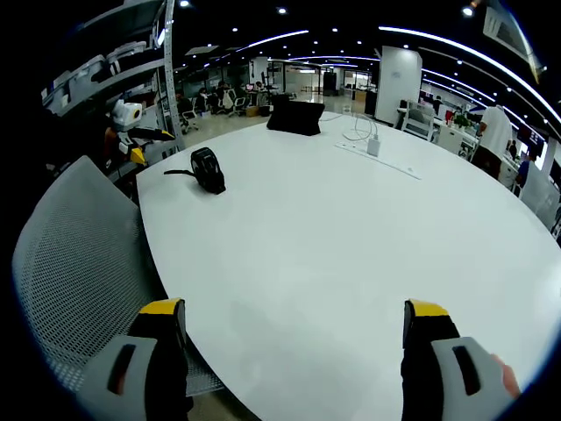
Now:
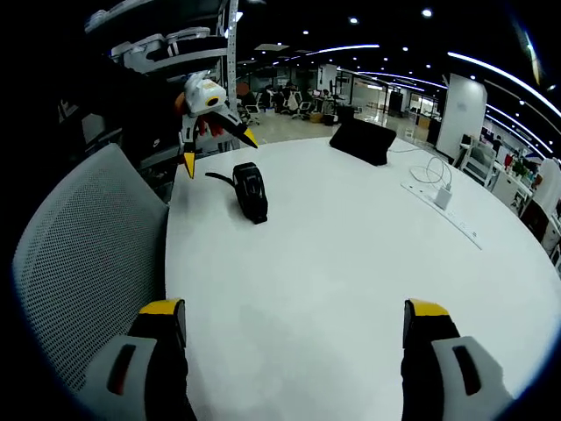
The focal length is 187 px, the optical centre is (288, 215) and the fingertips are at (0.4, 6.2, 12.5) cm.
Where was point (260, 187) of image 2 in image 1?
[215, 164]
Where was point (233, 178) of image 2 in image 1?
[192, 165]
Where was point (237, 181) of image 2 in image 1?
[196, 164]
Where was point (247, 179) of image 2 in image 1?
[204, 158]
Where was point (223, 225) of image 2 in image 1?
[189, 207]
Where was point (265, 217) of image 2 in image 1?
[223, 186]
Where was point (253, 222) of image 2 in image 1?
[215, 193]
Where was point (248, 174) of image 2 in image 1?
[204, 154]
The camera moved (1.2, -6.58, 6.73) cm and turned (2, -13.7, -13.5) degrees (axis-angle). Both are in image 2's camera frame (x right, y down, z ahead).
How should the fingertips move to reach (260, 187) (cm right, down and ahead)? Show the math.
In image 1: (215, 164)
Lens distortion: too large to triangulate
Depth ~ 30.8 cm
Right of the camera = (x - centre x) * depth / focal length = (260 - 288) * 30.8 / 187 = -4.6 cm
Down from the camera = (y - centre y) * depth / focal length = (187 - 215) * 30.8 / 187 = -4.6 cm
Offset = (right, down, depth) - fingertips = (-4.6, -4.6, 30.8) - (0.4, 6.2, 12.5) = (-5.0, -10.8, 18.3) cm
Is that point where the fingertips would close? no
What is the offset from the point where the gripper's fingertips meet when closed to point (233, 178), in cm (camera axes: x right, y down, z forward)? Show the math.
In image 1: (192, 165)
Lens distortion: too large to triangulate
Depth ~ 33.5 cm
Right of the camera ~ -10.3 cm
Down from the camera ~ -6.9 cm
Offset = (right, down, depth) - fingertips = (-10.3, -6.9, 33.5) - (0.4, 6.2, 12.5) = (-10.7, -13.1, 21.0) cm
Is that point where the fingertips would close? no
